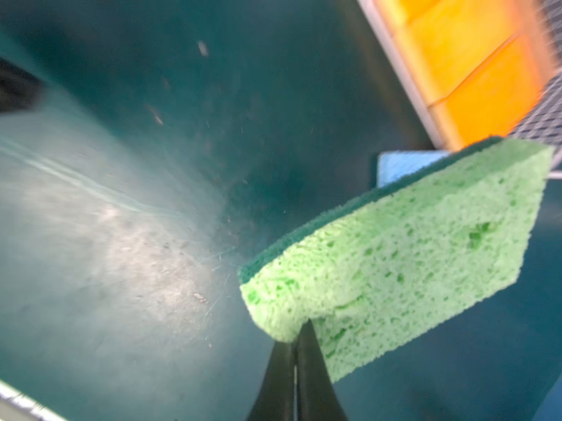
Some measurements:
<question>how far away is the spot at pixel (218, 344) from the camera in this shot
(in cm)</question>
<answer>22.1 cm</answer>
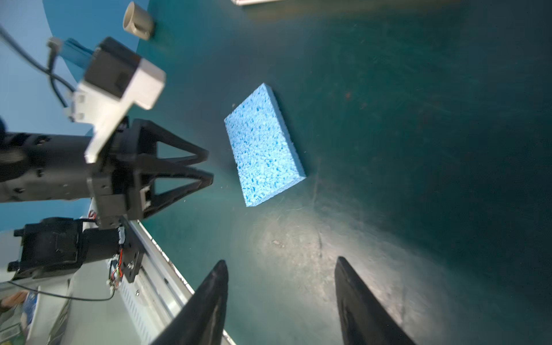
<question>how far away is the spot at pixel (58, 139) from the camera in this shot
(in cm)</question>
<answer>17.1 cm</answer>
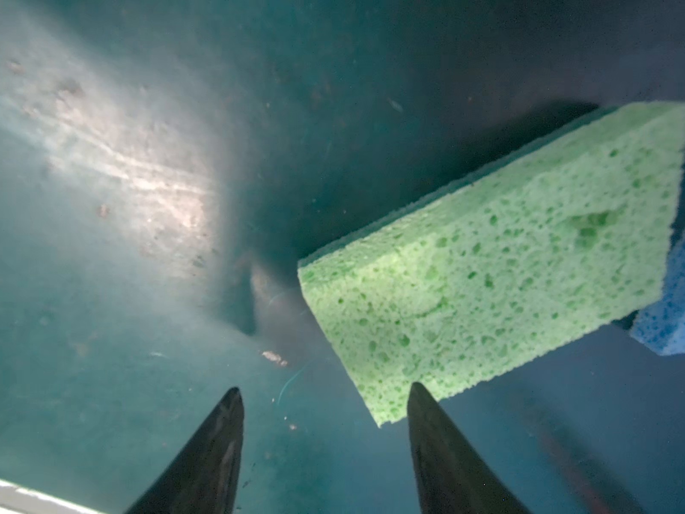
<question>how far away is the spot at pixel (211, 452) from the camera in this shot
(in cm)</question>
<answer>6.9 cm</answer>
